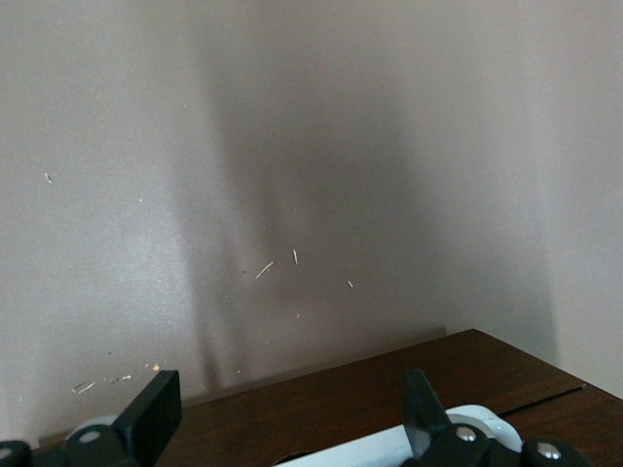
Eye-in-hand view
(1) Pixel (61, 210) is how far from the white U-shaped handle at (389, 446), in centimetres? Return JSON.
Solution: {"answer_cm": 22.9}
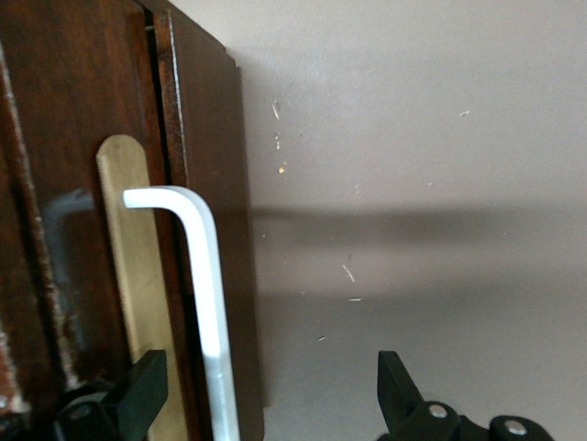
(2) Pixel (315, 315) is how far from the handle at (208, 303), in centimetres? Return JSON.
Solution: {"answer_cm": 17.7}
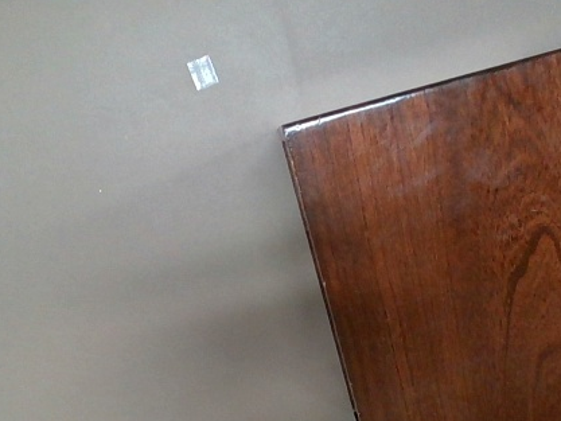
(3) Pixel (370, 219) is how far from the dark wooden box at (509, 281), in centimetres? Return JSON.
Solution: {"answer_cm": 10.8}
